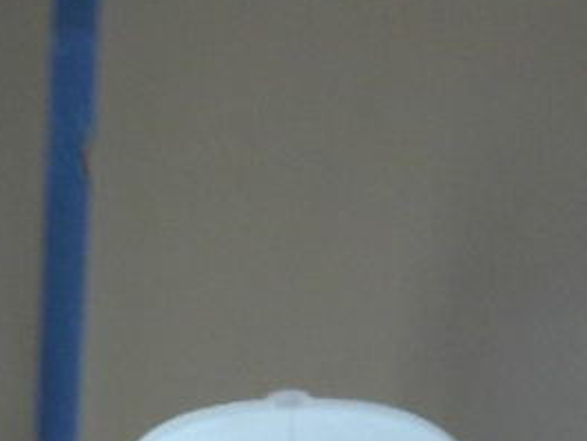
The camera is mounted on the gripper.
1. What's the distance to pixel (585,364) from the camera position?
0.238 m
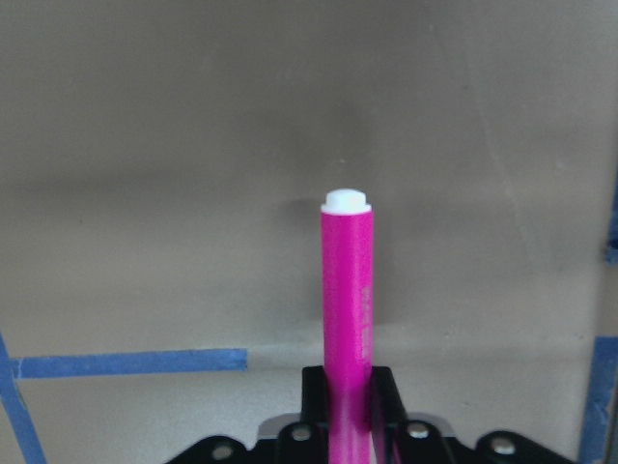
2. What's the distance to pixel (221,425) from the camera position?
0.191 m
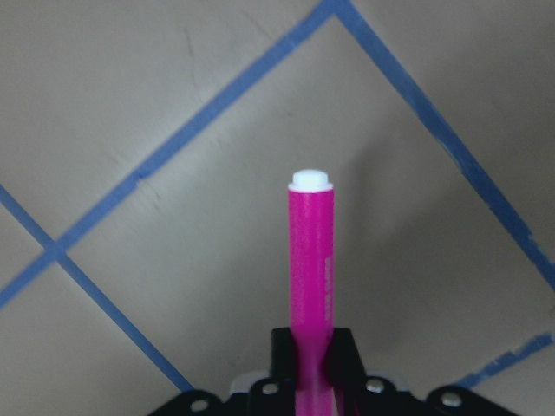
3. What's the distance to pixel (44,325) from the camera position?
0.294 m
